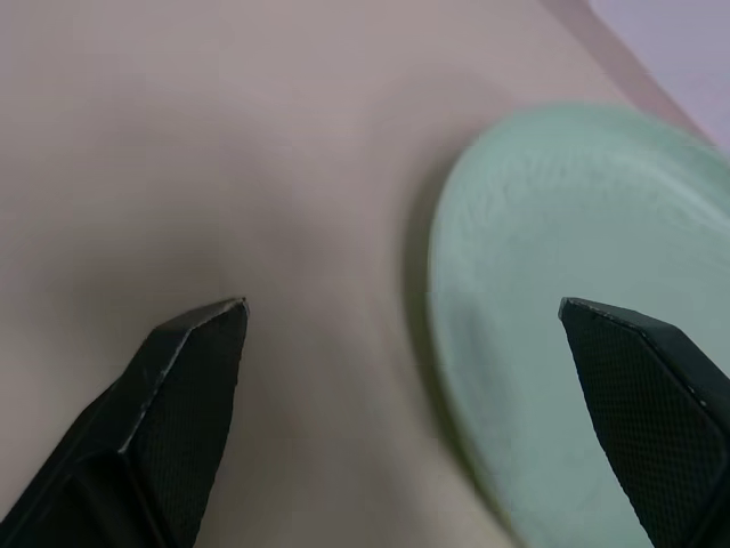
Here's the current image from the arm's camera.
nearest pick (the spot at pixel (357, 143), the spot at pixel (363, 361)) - the spot at pixel (363, 361)
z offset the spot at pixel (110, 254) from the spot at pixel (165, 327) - 1.0 inches
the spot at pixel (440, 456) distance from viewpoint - 4.6 inches
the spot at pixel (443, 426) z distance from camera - 4.8 inches
